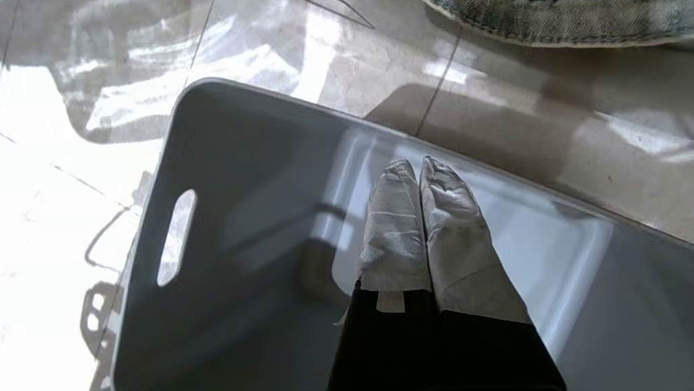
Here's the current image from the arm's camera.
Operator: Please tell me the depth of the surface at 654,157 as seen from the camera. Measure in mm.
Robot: 462 mm
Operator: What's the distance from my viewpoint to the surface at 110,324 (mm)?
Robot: 752 mm
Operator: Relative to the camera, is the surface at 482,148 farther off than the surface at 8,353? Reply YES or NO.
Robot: NO
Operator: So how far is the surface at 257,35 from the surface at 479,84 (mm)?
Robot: 306 mm
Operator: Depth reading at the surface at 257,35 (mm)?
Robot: 610 mm
